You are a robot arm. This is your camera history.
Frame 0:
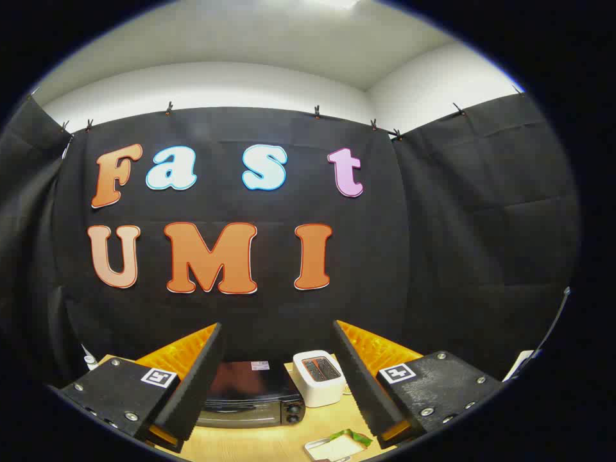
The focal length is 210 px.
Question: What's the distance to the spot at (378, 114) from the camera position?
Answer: roughly 157.8 cm

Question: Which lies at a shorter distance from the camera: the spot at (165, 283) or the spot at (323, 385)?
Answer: the spot at (323, 385)

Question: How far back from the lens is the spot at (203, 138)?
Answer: roughly 75.4 cm

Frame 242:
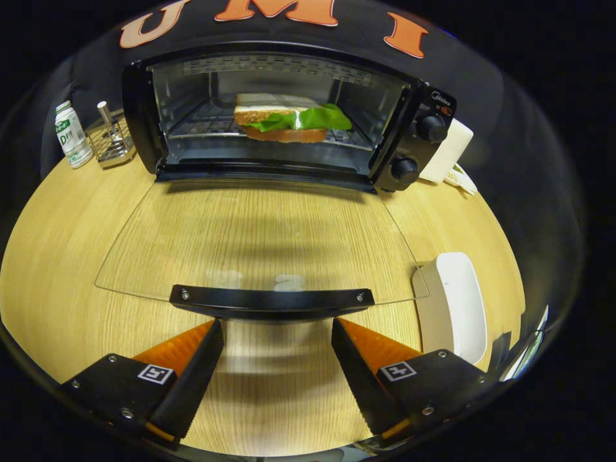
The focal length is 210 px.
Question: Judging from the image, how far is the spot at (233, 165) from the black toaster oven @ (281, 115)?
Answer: roughly 8.6 cm

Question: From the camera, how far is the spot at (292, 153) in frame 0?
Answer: roughly 87.4 cm

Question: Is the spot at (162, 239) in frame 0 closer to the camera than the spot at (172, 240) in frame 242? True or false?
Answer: false

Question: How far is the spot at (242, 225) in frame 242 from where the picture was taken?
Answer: roughly 20.5 cm

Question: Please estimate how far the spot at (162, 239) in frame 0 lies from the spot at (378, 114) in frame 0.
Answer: roughly 198.9 cm

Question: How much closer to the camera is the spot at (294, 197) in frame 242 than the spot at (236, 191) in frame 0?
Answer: 51.9 cm

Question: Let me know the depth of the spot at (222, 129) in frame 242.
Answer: roughly 23.8 cm

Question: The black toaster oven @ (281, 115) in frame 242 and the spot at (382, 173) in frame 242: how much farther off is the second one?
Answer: roughly 6.9 cm

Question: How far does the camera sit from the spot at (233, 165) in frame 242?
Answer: roughly 21.2 cm

